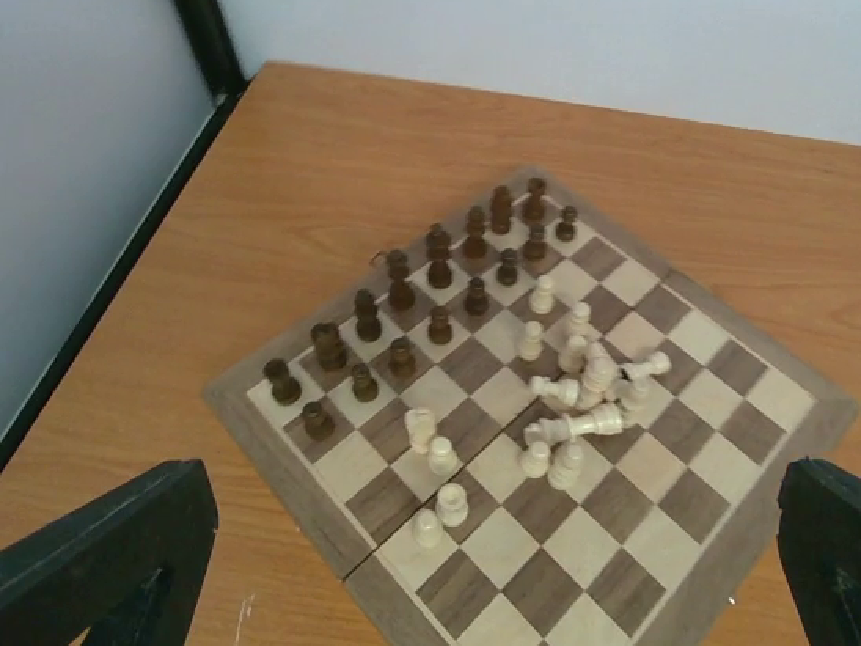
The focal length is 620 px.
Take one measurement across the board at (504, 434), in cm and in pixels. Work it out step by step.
True span ≈ 29.1 cm
Opposite edges: (326, 303), (728, 600)
Span in pixels = √((728 − 326)² + (600 − 303)²) = 500 px
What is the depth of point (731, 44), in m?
0.502
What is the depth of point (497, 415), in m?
0.362
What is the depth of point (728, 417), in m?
0.369
